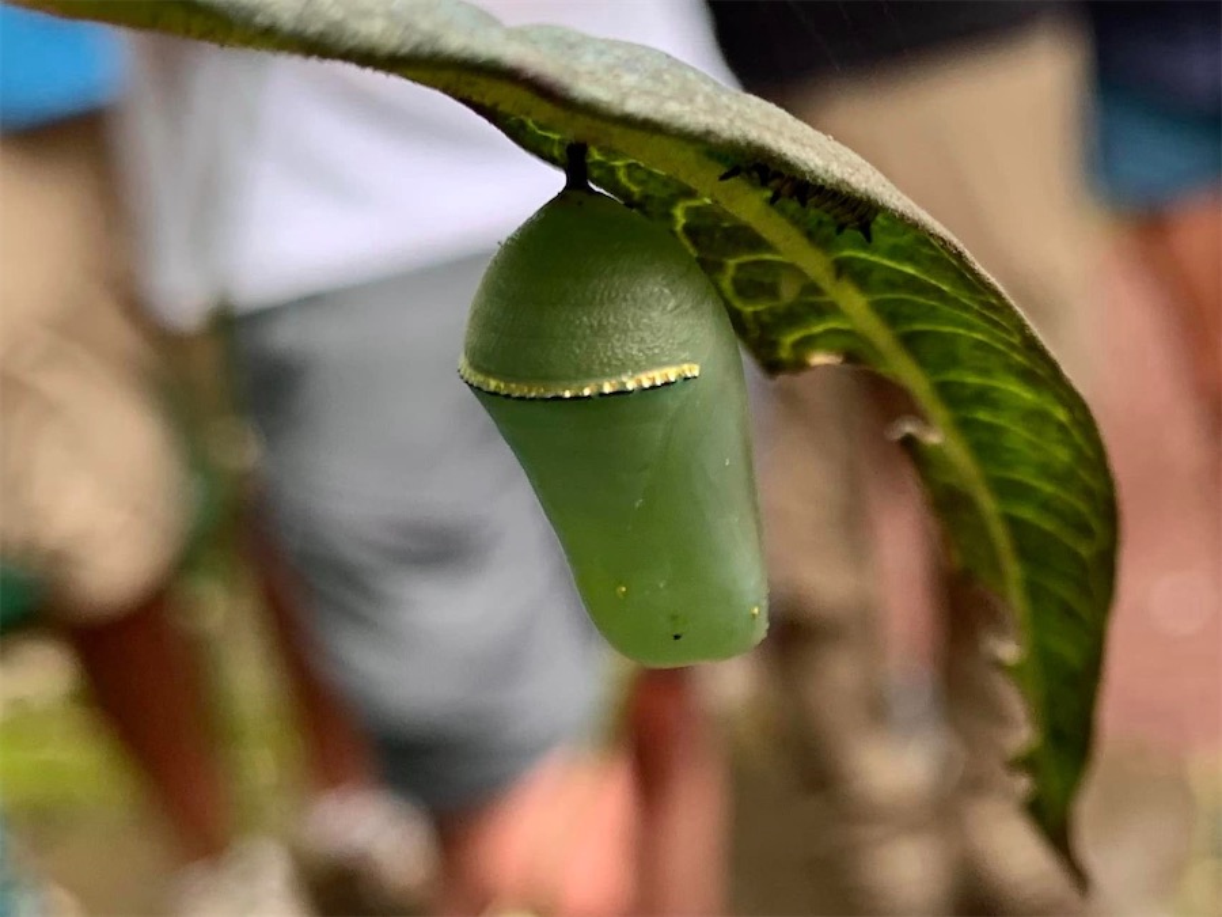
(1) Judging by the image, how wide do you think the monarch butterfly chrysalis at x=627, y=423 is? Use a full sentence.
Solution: The true width of the monarch butterfly chrysalis at x=627, y=423 is 1.3 cm.
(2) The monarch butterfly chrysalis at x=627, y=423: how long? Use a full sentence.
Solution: The estimate for the length of the monarch butterfly chrysalis at x=627, y=423 is 2.8 cm.
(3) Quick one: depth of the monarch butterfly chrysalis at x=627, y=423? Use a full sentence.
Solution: In camera coordinates, the monarch butterfly chrysalis at x=627, y=423 has a depth of 10.3 cm.
